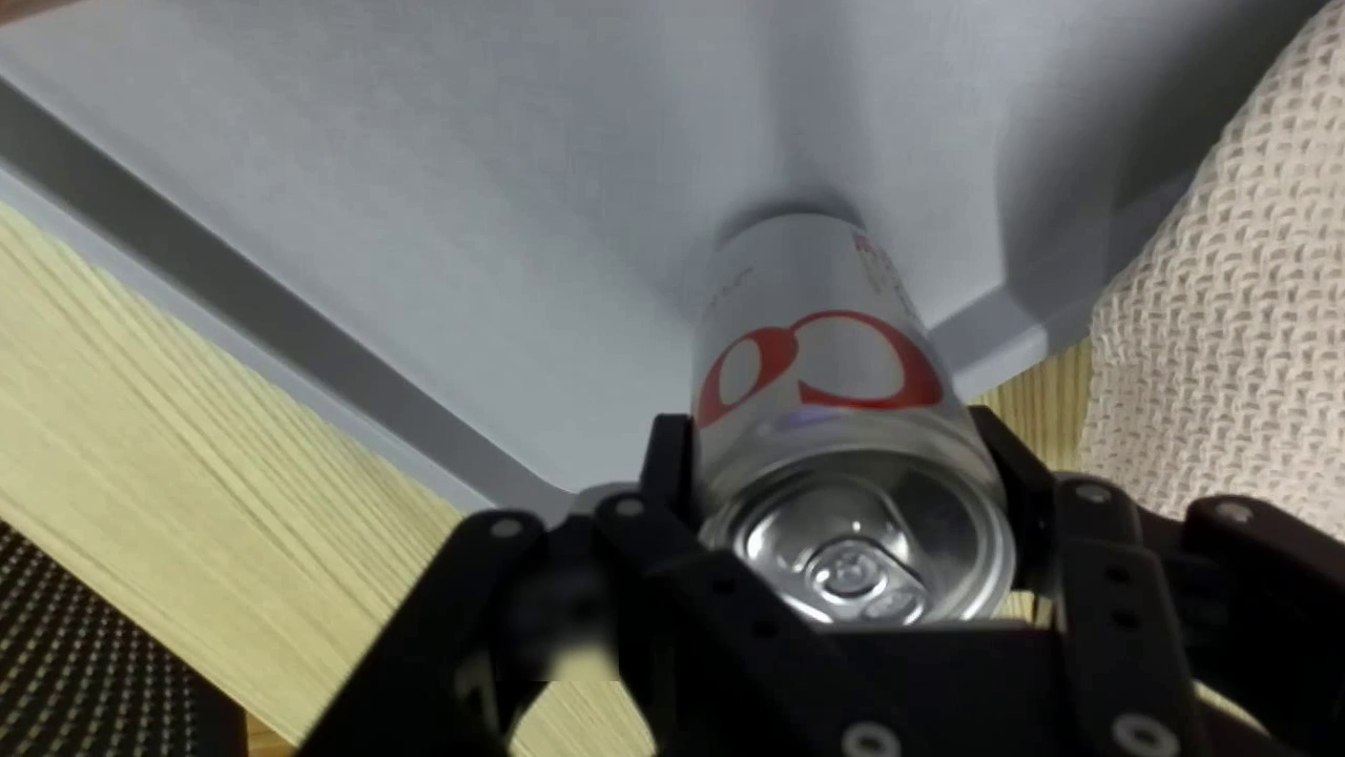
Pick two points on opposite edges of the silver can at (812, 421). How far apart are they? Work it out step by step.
Physical size ~ 5.0 cm
Endpoints: (698, 429), (966, 411)
Size in pixels = sqrt((966 - 698)**2 + (429 - 411)**2) = 269 px
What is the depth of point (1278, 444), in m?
0.17
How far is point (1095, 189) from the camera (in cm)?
20.6
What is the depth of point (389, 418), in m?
0.24
